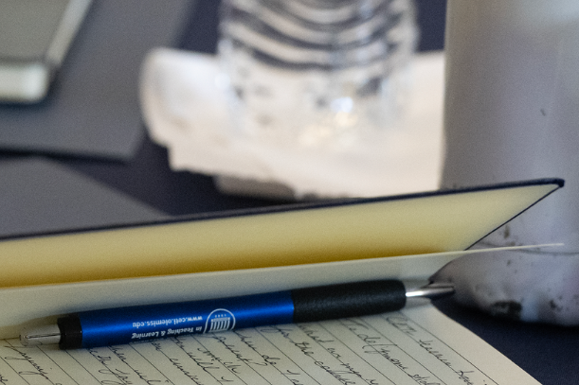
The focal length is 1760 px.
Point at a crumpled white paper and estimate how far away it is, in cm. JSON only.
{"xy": [289, 168], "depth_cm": 71.3}
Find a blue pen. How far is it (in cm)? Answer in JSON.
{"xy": [228, 315], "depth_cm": 53.5}
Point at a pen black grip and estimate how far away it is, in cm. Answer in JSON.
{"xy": [347, 300], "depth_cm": 54.2}
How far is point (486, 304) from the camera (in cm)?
59.0
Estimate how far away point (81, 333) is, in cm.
52.0
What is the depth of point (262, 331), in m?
0.543
